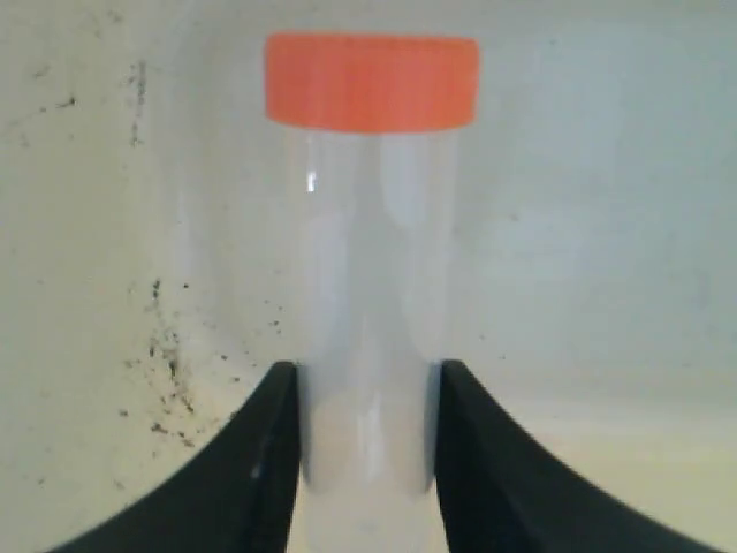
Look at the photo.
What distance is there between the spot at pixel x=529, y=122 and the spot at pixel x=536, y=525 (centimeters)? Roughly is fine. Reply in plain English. As the crow flies, the spot at pixel x=529, y=122 to the spot at pixel x=536, y=525 is 11 cm.
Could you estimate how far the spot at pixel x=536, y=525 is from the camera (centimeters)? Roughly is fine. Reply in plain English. Seen from the camera, the spot at pixel x=536, y=525 lies at a depth of 6 cm.
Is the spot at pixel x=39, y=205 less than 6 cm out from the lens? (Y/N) N.
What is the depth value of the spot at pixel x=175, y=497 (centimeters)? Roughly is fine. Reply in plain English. The range from the camera to the spot at pixel x=175, y=497 is 7 cm.
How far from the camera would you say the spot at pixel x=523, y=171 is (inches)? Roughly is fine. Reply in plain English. The estimated depth of the spot at pixel x=523, y=171 from the camera is 6 in.
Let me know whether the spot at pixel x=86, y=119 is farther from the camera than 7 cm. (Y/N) Y.
